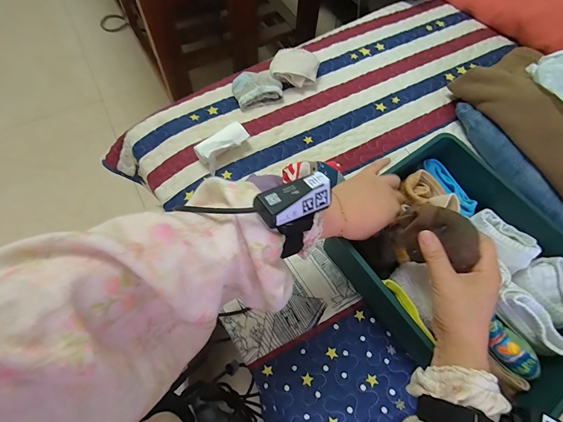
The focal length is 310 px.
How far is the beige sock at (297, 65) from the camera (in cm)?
60.5
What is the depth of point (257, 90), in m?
0.577
